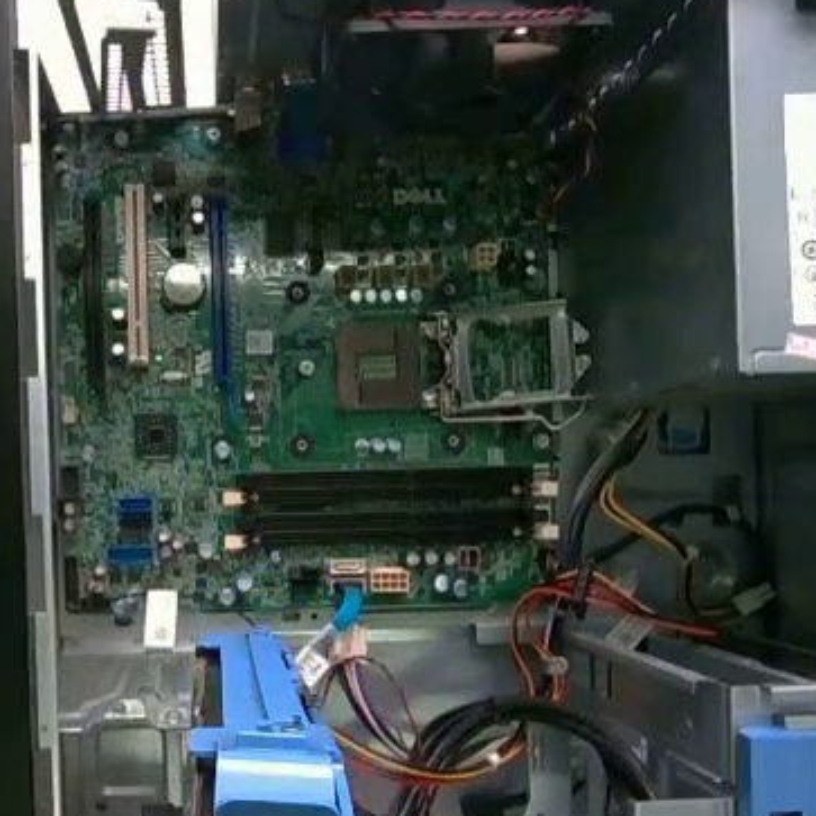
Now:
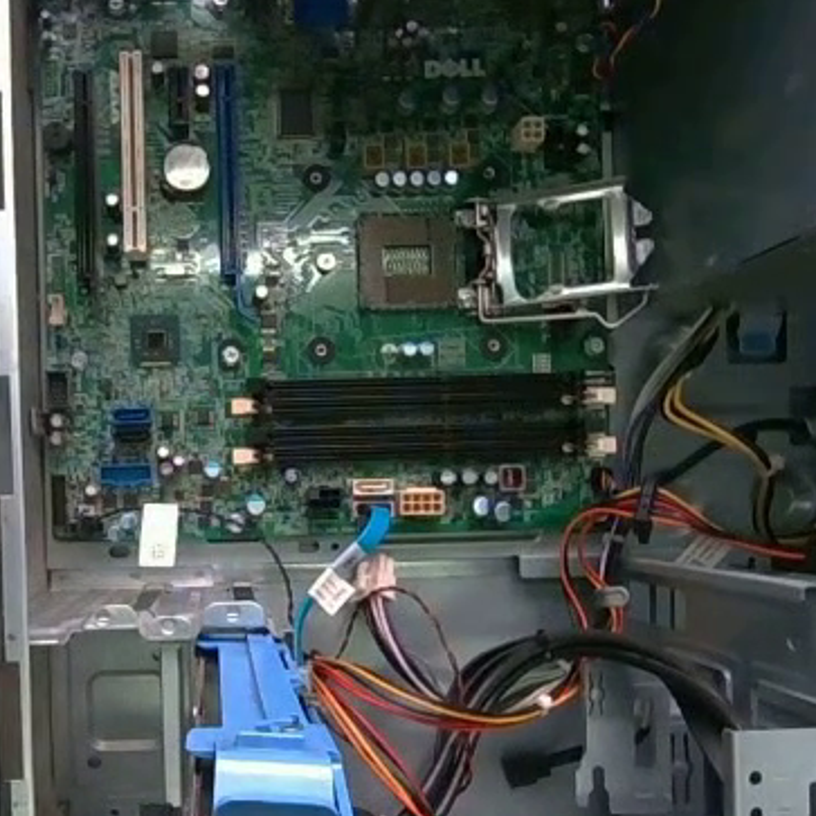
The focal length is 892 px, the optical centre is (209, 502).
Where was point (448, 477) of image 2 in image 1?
[413, 558]
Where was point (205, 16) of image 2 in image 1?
[200, 149]
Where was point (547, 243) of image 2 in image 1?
[500, 351]
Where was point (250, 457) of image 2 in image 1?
[240, 542]
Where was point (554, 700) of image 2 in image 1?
[501, 757]
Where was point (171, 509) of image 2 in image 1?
[172, 594]
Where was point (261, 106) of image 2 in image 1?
[250, 229]
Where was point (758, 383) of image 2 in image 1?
[687, 470]
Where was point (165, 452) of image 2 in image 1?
[164, 537]
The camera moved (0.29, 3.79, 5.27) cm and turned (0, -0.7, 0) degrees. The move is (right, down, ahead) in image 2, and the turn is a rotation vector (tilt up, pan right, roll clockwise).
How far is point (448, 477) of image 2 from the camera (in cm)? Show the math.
Same point in image 1: (413, 558)
Lens distortion: small
Without the rotation = (413, 558) rotated by (0, 0.7, 0) degrees = (425, 558)
Parallax in y = 558 − 477 = 81 px
Pixels from centre = 558 − 502 = 56 px
Depth = (focal length × move down − pixels from centre × move ahead) / parallax = (892 × 3.79 − 56 × 5.27) / 81 = (3380.68 − 295.12) / 81 = 3085.56 / 81 = 38.1 cm
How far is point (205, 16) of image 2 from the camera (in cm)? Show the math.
Same point in image 1: (200, 149)
Lens distortion: small
Without the rotation = (200, 149) rotated by (0, 0.7, 0) degrees = (211, 149)
Parallax in y = 149 − 16 = 133 px
Pixels from centre = 149 − 502 = -353 px
Depth = (focal length × move down − pixels from centre × move ahead) / parallax = (892 × 3.79 − (-353) × 5.27) / 133 = (3380.68 − (-1860.31)) / 133 = 5240.99 / 133 = 39.4 cm
